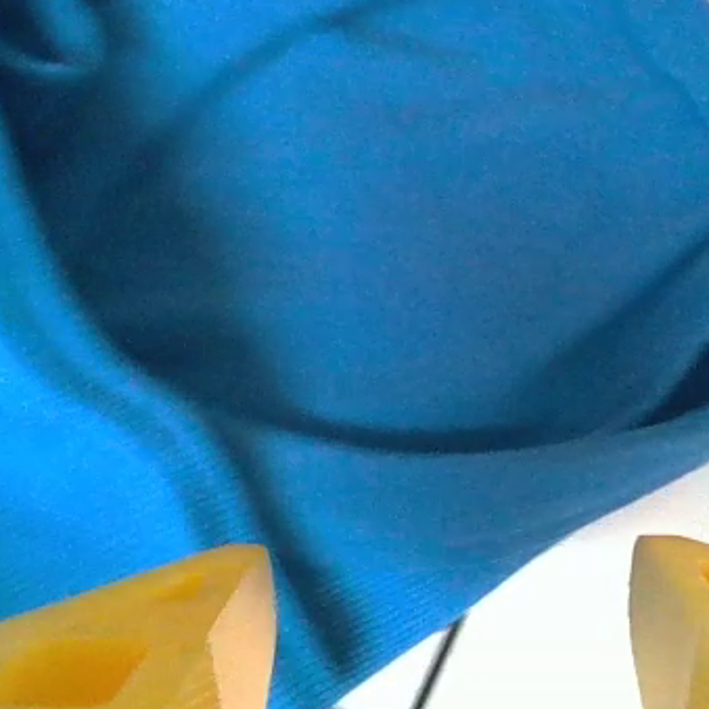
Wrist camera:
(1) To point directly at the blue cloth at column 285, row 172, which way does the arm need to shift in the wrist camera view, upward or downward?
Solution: up
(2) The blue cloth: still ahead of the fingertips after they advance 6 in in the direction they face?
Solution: No
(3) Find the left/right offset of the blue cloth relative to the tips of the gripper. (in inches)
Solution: 1.4 to the left
